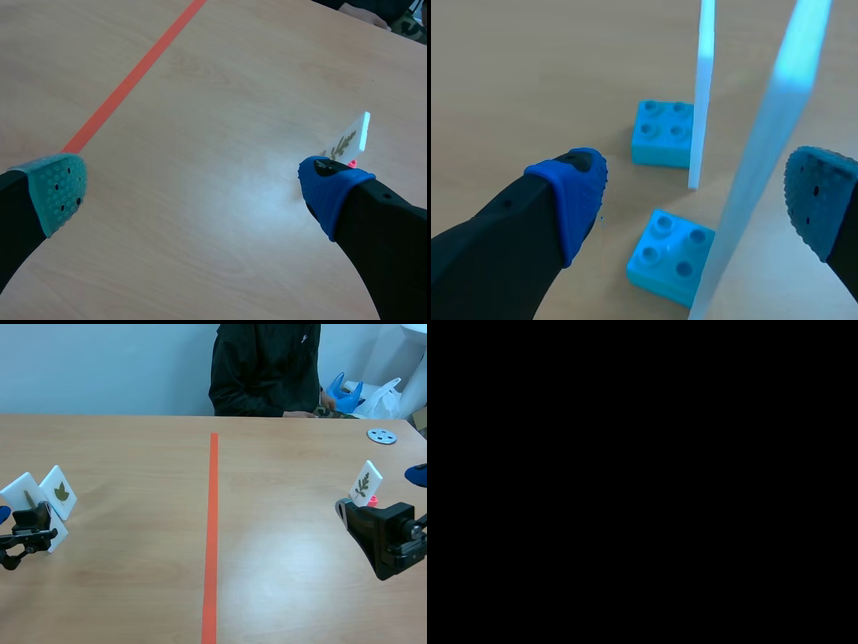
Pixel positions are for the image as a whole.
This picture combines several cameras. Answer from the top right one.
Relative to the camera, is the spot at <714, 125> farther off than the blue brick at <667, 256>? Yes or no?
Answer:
Yes
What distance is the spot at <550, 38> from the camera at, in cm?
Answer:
26.8 cm
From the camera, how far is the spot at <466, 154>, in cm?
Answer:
21.5 cm
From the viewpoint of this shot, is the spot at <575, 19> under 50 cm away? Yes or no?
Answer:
Yes
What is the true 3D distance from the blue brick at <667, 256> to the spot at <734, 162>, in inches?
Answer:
2.8 in
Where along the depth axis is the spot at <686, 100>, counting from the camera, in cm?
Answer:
23.5 cm
